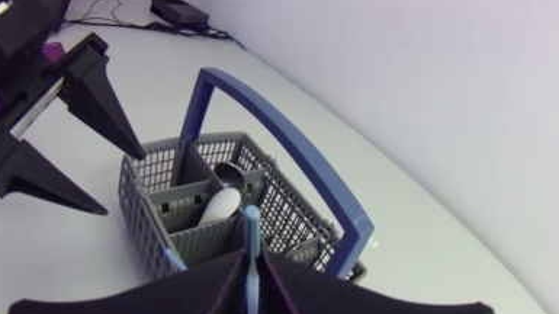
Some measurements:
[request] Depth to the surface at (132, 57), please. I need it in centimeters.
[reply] Approx. 73.7 cm.
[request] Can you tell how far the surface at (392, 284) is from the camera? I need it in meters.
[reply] Approx. 0.433 m.
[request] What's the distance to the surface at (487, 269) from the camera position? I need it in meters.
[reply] Approx. 0.530 m.
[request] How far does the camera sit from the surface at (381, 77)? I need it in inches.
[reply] Approx. 28.4 in.
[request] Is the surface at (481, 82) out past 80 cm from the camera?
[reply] No.
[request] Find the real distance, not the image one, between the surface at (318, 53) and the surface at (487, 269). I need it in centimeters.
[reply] Approx. 64.7 cm.
